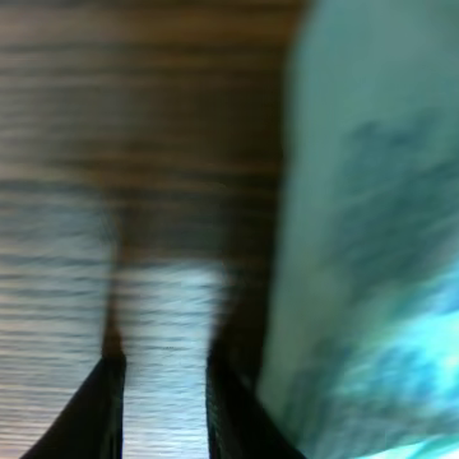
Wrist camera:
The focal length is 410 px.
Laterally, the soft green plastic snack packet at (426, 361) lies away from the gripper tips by 0.053 m to the right.
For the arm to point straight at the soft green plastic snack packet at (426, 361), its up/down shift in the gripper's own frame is 0.009 m up.
